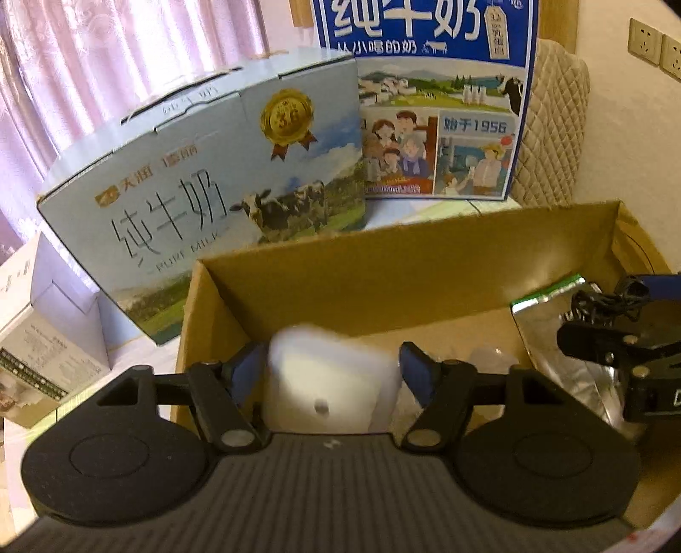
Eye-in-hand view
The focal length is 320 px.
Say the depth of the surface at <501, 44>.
Approx. 223 millimetres.

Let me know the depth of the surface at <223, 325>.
Approx. 196 millimetres.

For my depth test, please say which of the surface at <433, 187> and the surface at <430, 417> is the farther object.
The surface at <433, 187>.

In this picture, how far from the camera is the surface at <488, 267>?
Approx. 224 millimetres.

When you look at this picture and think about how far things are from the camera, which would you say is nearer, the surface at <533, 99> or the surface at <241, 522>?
The surface at <241, 522>.

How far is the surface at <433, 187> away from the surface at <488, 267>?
Approx. 185 millimetres.

